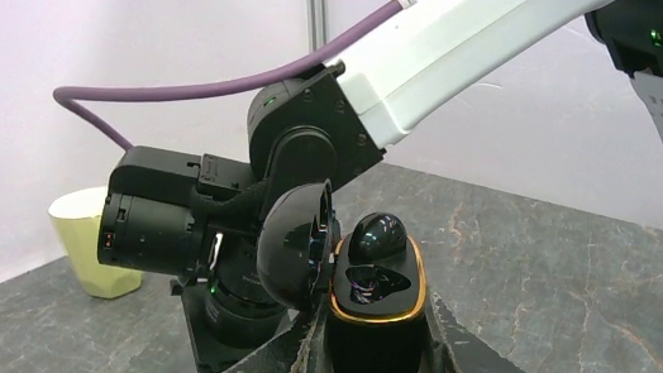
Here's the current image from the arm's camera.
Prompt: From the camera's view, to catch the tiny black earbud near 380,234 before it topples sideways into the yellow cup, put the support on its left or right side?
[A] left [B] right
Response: [A] left

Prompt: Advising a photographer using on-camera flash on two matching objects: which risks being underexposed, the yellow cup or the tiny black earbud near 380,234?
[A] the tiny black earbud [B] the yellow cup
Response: [B] the yellow cup

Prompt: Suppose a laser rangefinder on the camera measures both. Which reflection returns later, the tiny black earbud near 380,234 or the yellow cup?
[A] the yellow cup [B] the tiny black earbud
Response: [A] the yellow cup

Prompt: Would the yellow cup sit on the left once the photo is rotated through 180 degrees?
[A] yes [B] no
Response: [B] no

